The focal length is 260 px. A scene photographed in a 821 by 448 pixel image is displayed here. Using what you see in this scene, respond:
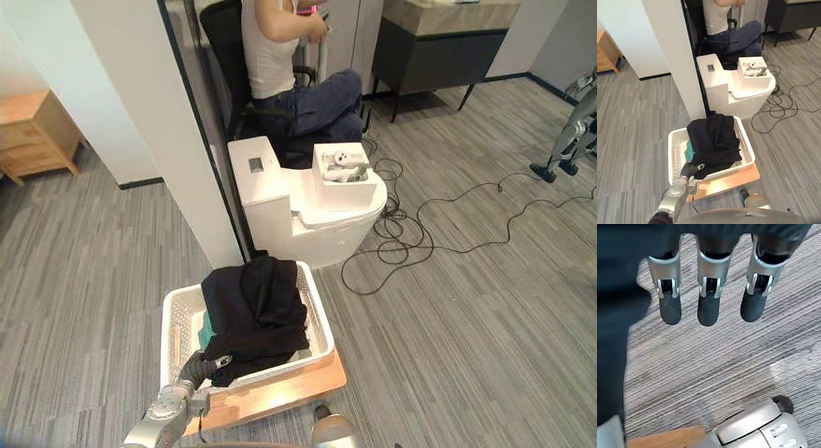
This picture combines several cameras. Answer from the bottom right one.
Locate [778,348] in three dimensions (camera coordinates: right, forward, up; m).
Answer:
(0.162, 0.626, -0.030)

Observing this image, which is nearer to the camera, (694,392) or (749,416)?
(749,416)

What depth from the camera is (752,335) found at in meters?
0.645

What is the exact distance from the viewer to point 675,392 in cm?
67.0

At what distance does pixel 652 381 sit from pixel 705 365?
0.507 feet

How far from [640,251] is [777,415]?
0.978 feet

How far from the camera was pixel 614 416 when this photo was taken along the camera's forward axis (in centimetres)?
5.8

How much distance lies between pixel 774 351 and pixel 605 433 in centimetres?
59.7

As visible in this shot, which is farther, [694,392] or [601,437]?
[694,392]

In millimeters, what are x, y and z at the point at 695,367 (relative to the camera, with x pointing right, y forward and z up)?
(-35, 664, -80)

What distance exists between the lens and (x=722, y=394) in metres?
0.639

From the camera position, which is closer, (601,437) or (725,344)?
(601,437)

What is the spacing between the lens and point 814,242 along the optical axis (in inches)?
25.68

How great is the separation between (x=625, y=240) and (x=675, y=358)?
63.9 centimetres

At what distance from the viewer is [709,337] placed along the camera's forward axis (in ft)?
2.179

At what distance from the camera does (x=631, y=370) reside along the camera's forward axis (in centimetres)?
70.6

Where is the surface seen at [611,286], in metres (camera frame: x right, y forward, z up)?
(-0.018, 0.049, 0.009)

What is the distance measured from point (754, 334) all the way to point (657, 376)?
275mm

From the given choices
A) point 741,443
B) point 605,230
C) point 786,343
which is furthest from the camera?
point 786,343

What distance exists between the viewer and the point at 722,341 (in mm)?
656

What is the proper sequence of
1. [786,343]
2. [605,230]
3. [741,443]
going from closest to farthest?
[605,230] < [741,443] < [786,343]

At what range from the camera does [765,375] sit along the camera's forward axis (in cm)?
62.2

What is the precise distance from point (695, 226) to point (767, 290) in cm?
11.0
